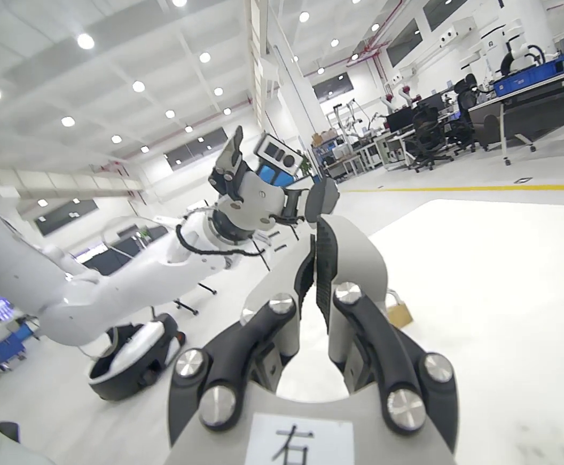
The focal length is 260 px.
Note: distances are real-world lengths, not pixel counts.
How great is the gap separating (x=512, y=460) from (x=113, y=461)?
6.967 feet

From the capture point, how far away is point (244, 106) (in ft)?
22.05

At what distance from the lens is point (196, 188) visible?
6.77 meters

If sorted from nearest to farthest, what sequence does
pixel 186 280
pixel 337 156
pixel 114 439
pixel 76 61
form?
pixel 186 280
pixel 114 439
pixel 76 61
pixel 337 156

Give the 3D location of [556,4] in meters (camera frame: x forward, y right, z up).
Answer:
(3.740, 5.082, 4.281)

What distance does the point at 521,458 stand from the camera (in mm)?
158

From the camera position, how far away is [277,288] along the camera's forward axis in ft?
0.34

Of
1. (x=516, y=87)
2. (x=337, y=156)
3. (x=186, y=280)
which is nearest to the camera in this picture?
(x=186, y=280)

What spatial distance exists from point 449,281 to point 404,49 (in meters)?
8.14

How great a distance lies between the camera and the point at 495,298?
0.30 metres

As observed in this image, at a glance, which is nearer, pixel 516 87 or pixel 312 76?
pixel 516 87

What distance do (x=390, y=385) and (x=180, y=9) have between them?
4.95 meters

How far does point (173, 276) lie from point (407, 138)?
4.98 metres

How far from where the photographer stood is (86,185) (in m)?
6.12

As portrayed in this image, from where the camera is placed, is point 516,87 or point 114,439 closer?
point 114,439

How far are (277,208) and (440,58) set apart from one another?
7.44 m

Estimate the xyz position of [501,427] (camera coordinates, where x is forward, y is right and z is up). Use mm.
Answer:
(183, 181, -162)

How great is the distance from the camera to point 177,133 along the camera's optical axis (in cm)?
665.4

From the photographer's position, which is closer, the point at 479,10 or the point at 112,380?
the point at 112,380

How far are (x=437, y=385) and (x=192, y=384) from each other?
0.07 m

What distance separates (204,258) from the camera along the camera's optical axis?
1.411ft

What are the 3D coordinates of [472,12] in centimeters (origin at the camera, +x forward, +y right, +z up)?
(466.0, 396.5, 462.9)

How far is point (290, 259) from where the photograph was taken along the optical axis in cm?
12.1
